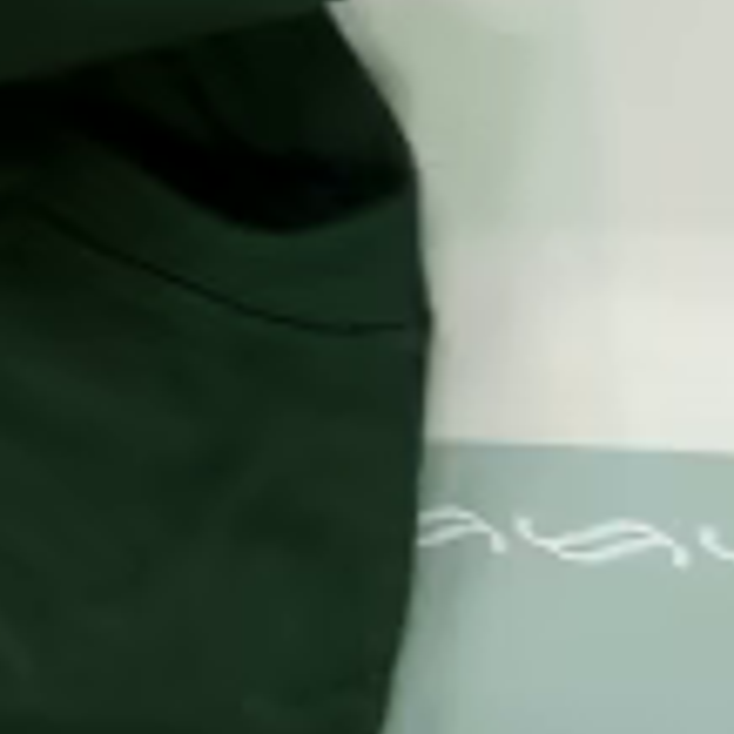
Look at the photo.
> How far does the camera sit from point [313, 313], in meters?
0.291 meters
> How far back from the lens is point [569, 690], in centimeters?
30.7 centimeters
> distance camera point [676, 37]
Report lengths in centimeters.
24.6 centimeters
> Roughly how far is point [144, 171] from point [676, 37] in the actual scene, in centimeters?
10.0 centimeters
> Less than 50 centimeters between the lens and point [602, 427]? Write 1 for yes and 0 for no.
1
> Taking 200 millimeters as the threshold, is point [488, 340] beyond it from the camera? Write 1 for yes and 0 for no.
1
